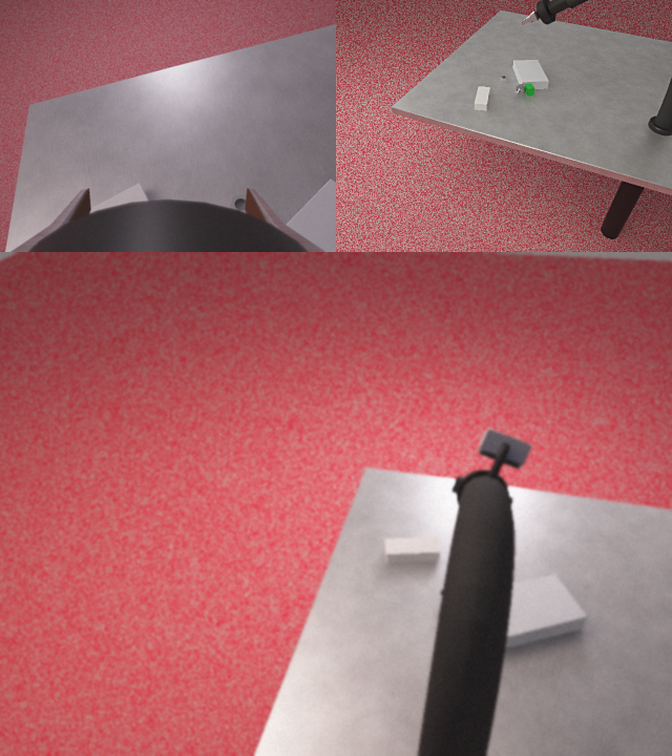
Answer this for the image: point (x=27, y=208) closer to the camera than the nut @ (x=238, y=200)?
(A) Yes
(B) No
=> (B)
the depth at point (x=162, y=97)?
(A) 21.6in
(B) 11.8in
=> (A)
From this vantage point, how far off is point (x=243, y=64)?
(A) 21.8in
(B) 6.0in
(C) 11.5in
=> (A)
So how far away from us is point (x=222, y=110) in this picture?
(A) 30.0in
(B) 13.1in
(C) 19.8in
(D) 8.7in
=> (C)
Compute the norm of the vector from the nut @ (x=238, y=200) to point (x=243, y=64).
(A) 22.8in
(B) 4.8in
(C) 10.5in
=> (C)
